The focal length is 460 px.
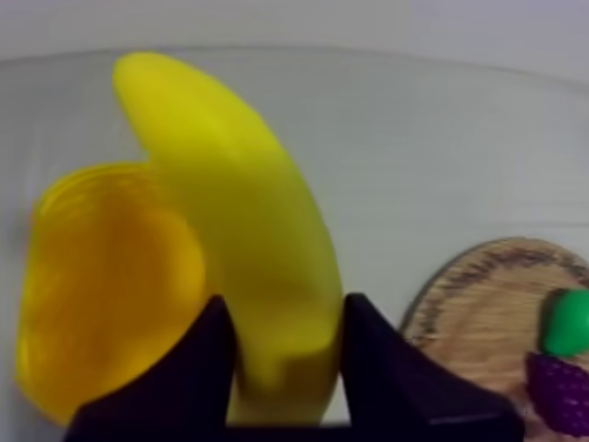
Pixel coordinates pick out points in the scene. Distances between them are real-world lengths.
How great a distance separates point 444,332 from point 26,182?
0.499 metres

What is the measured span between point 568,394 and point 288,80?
0.484m

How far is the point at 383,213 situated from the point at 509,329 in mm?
198

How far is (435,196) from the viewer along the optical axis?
502mm

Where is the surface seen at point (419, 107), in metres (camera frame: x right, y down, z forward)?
(0.152, -0.138, 0.529)

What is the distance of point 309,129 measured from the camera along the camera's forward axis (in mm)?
514

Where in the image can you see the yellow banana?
(238, 223)

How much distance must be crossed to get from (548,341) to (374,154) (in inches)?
11.57

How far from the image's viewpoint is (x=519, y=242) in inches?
18.76

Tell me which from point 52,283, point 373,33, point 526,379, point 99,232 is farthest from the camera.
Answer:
point 373,33

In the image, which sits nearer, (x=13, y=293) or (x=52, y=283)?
(x=52, y=283)

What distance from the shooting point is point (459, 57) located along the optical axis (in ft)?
1.762

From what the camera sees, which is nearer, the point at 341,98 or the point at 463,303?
the point at 463,303

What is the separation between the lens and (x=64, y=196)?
36.0 cm

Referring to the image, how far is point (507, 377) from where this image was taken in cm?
44.8

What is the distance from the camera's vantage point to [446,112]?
531 mm

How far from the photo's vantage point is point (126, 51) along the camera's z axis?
51.5cm

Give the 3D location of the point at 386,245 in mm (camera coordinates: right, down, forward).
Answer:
(99, 26, 485)

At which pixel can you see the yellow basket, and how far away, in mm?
(104, 300), 400 mm
